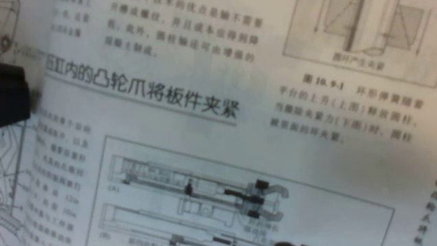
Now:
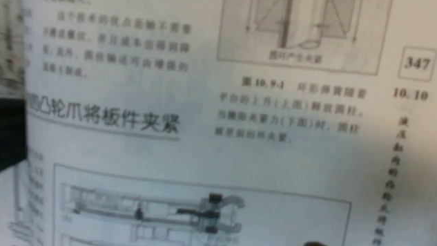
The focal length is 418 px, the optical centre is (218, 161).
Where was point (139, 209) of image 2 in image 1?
[189, 185]
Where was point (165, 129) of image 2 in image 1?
[224, 113]
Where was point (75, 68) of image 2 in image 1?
[145, 46]
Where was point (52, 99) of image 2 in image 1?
[113, 73]
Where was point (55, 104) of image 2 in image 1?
[116, 78]
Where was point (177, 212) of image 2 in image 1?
[224, 192]
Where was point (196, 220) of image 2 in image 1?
[241, 202]
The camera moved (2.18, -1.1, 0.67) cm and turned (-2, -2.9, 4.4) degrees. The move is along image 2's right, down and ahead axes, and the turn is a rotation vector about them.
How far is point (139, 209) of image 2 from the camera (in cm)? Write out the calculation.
Match in image 1: (189, 185)
Lens distortion: small
Corrected for the turn = (189, 185) rotated by (2, 2.9, -4.4) degrees = (212, 172)
Shift in x = 212 - 139 = 73 px
Pixels from centre = 212 - 218 = -6 px
Depth = (focal length * move right - pixels from centre * move ahead) / shift = (418 * 2.18 - (-6) * 0.67) / 73 = (911.24 - (-4.02)) / 73 = 915.26 / 73 = 12.5 cm
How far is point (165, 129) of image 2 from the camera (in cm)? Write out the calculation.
Match in image 1: (224, 113)
Lens distortion: small
Corrected for the turn = (224, 113) rotated by (2, 2.9, -4.4) degrees = (241, 97)
Shift in x = 241 - 165 = 76 px
Pixels from centre = 241 - 218 = 23 px
Depth = (focal length * move right - pixels from centre * move ahead) / shift = (418 * 2.18 - 23 * 0.67) / 76 = (911.24 - 15.41) / 76 = 895.83 / 76 = 11.8 cm
